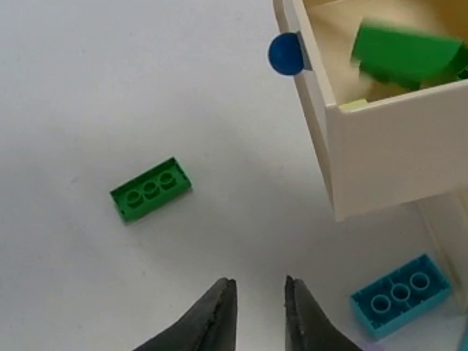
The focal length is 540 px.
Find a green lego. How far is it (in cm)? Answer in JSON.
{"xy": [165, 182], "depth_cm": 46.2}
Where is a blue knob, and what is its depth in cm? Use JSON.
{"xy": [284, 53], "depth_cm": 24.1}
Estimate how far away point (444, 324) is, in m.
0.376
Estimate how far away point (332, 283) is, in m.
0.402
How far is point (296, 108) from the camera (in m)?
0.494
